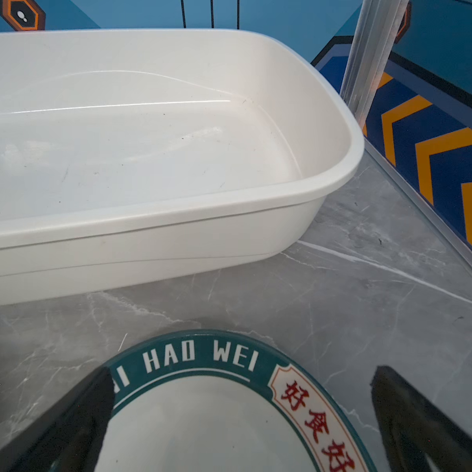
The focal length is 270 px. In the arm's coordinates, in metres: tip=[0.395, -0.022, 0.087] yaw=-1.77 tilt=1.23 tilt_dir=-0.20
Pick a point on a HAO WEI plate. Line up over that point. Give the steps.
HAO WEI plate: at (217, 405)
Where the gripper would land: (237, 422)
Error right in the picture ≈ -0.012 m
Error up in the picture ≈ 0.008 m
Picture right, in the arm's axes = (cos(yaw), sin(yaw)) = (cos(-1.77), sin(-1.77)) = (-0.198, -0.980)
Picture up, in the arm's axes = (-sin(yaw), cos(yaw)) = (0.980, -0.198)
Move = error right × picture right + error up × picture up = -0.012 × (-0.198, -0.980) + 0.008 × (0.980, -0.198) = (0.010, 0.010) m
Target = tip + move = (0.395, -0.022) + (0.010, 0.010) = (0.405, -0.012) m
Distance to move = √(0.010² + 0.010²) = 0.014 m
Lined up before moving (within 0.02 m)? 0.014 < 0.02, so yes
